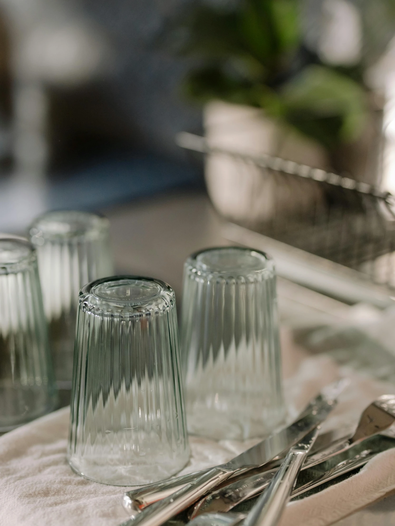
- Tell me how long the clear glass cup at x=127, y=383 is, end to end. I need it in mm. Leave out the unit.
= 130
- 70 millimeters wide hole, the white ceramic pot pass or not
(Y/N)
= N
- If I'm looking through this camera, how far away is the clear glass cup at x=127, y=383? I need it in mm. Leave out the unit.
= 558
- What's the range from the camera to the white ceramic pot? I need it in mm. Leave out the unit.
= 1032
